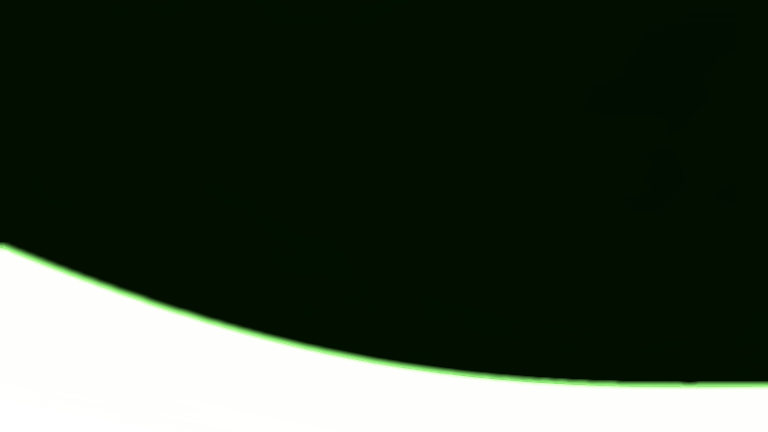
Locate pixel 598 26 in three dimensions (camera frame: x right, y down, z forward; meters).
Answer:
(0.059, -0.052, 0.091)

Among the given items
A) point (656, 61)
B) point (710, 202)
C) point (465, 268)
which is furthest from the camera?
point (465, 268)

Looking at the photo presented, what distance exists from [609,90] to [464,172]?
0.06 metres

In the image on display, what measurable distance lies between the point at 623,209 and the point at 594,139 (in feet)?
0.15

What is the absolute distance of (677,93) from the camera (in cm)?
10.2

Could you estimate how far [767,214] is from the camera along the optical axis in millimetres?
133

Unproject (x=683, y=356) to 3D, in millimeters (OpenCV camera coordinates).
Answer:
(228, 107, 253)

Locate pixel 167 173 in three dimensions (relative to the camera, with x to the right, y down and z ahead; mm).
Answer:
(-112, -22, 171)

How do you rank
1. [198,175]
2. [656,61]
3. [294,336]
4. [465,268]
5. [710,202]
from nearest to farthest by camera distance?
[656,61], [710,202], [198,175], [465,268], [294,336]

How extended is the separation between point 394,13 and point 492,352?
0.986 feet

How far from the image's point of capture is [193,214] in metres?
0.20

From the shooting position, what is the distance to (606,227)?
0.15m

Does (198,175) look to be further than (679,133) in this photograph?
Yes

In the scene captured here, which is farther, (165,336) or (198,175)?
(198,175)

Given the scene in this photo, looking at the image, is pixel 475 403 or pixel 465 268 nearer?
pixel 475 403

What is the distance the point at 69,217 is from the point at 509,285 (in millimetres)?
296

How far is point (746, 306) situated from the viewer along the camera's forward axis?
0.614 feet

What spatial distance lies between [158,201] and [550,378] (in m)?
0.39

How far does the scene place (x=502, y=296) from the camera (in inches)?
8.71

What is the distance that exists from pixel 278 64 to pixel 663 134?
0.439 feet

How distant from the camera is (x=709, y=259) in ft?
0.53

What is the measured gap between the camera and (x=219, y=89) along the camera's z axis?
12.6 cm

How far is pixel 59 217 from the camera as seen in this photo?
0.23 m
